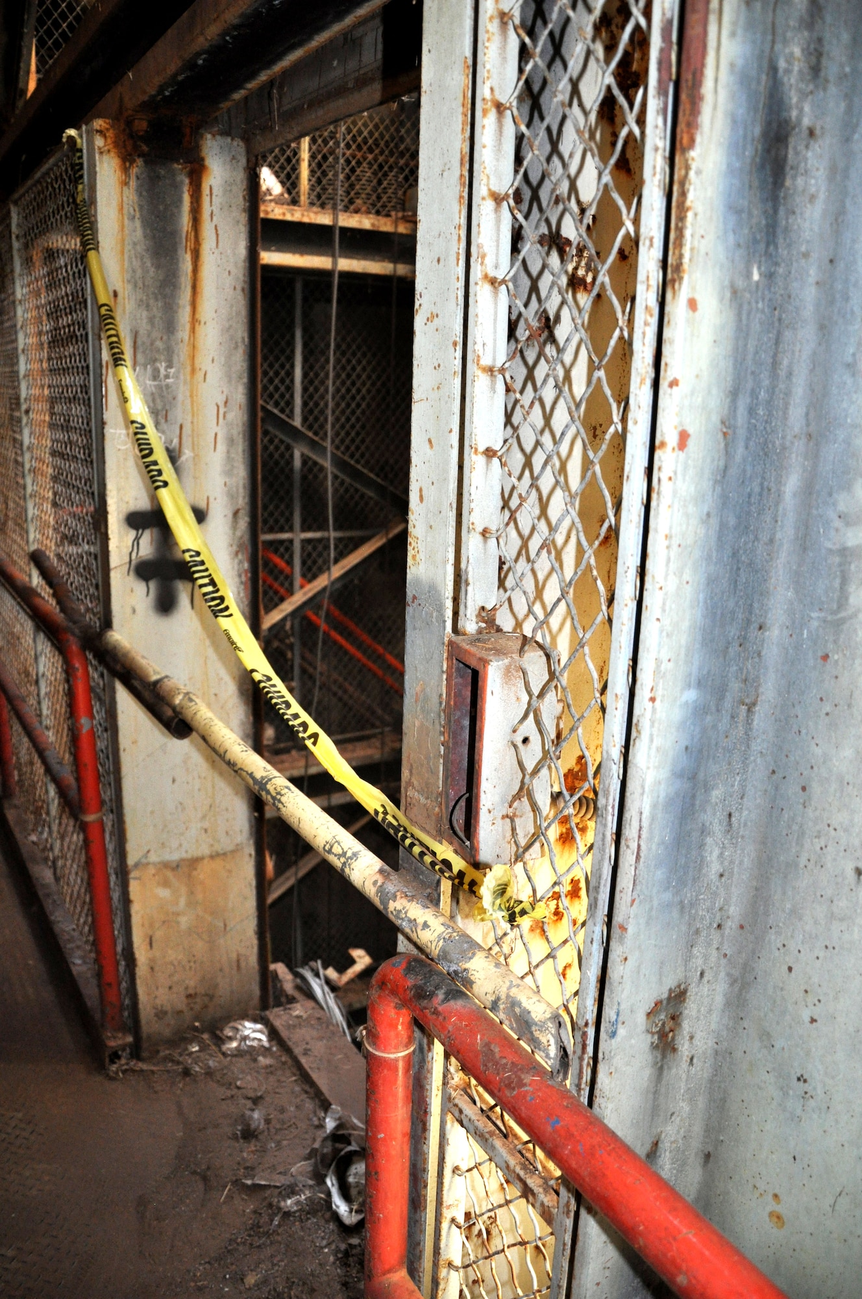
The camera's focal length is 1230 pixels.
Q: From the camera, how far is the yellow caution tape, in metres?
A: 2.52
Q: I want to know how far the spot at 694,21 is from the camera. (Unit: metres)
A: 1.51
Q: What is the depth value of the expanded metal mesh panel @ 63,491, in metres?
A: 3.50
Q: Give me the depth of the spot at 209,210. (Unit: metres)
A: 3.02
Q: what is distance of the spot at 753,69 to the camera
(Unit: metres)
A: 1.54
